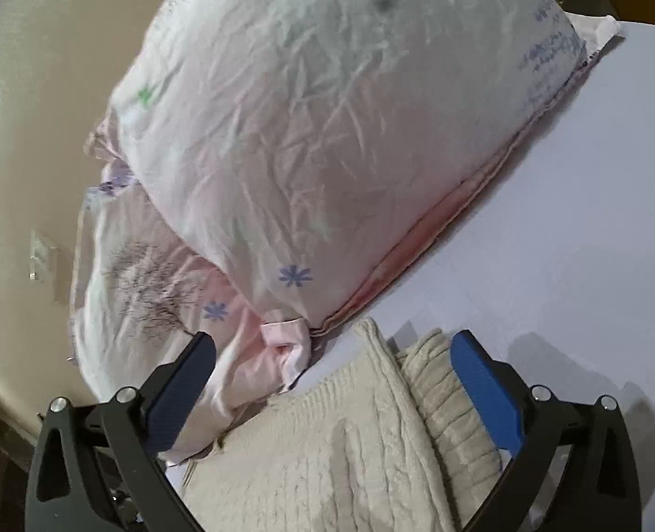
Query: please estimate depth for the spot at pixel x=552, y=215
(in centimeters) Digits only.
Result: 12.0
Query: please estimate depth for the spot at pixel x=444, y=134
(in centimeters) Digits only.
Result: 14.9
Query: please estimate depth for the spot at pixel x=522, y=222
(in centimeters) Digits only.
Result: 13.7
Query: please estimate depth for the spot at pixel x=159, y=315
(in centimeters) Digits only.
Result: 25.9
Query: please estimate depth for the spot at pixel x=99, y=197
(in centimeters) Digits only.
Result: 24.6
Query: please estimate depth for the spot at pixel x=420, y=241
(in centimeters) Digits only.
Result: 19.5
